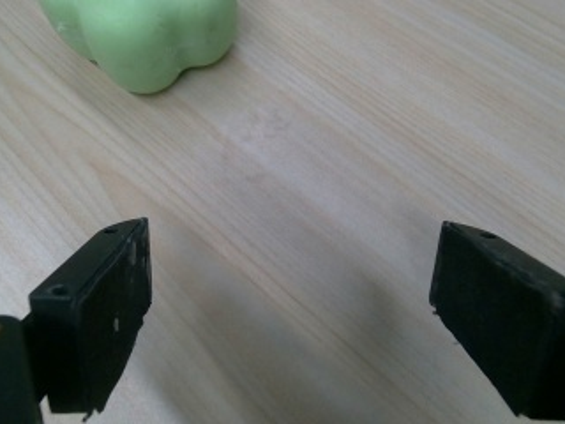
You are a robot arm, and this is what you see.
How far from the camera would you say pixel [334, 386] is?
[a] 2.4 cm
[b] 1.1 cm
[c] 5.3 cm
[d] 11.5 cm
d
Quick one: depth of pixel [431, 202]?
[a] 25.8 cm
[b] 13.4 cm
b
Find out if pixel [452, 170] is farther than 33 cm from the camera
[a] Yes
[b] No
b
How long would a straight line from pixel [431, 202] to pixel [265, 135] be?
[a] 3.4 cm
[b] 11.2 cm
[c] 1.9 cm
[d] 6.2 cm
d
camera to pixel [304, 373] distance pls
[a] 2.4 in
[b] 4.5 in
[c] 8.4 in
b
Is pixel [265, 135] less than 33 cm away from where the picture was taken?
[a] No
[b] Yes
b
